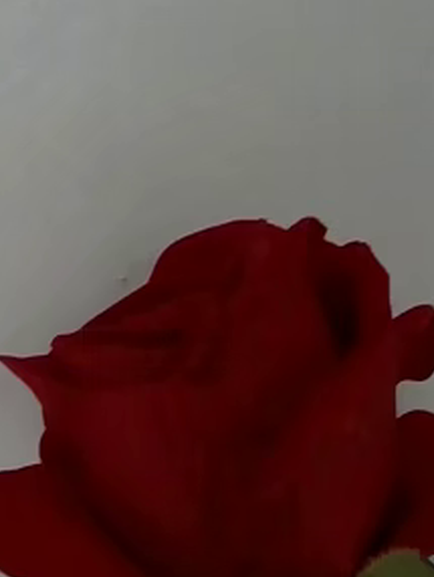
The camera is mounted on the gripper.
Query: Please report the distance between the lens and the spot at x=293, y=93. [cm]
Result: about 18.0 cm
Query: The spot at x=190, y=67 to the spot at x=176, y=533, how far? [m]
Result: about 0.106 m
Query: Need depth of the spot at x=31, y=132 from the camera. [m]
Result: about 0.174 m
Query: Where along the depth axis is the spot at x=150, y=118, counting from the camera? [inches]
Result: about 7.0 in
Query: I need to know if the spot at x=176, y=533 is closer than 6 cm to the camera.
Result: no
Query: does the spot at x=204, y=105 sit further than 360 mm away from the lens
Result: no
